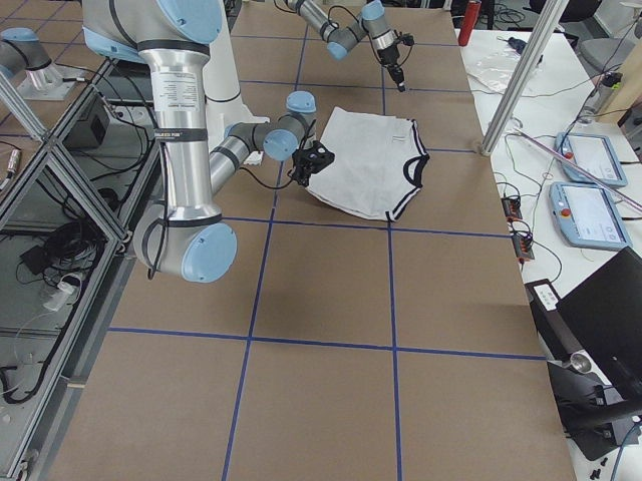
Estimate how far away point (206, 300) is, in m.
1.089
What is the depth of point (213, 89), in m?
1.236
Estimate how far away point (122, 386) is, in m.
0.952
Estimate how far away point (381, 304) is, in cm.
108.3
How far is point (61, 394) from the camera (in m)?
1.744
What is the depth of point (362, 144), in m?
1.461
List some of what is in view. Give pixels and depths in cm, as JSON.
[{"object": "aluminium frame post", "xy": [551, 16], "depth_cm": 101.4}, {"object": "black laptop", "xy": [604, 313], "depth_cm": 86.6}, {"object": "steel cup", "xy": [581, 361], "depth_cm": 105.3}, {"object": "clear plastic sheet", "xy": [496, 67], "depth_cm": 197.2}, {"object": "red cylinder bottle", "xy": [470, 17], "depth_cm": 198.1}]
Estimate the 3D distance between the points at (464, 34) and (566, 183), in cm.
110.3
